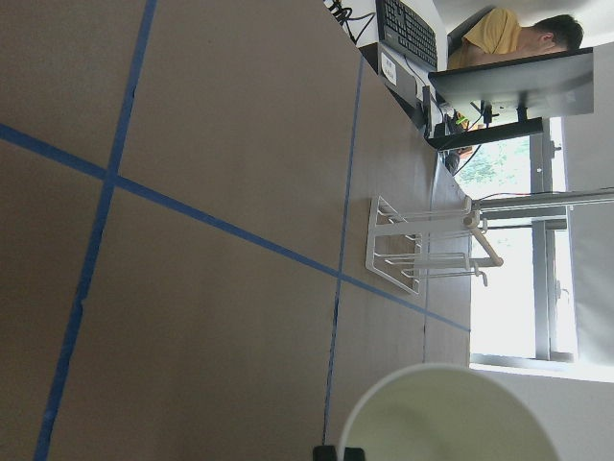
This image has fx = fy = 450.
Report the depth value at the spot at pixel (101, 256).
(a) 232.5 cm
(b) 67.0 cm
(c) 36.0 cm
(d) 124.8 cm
c

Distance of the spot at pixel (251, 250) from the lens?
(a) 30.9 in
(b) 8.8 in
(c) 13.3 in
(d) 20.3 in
d

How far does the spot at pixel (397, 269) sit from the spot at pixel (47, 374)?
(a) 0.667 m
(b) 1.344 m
a

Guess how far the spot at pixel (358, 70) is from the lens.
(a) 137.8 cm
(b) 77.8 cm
b

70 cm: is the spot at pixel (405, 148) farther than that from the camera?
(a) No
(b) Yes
b

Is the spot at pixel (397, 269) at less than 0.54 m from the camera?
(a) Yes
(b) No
b

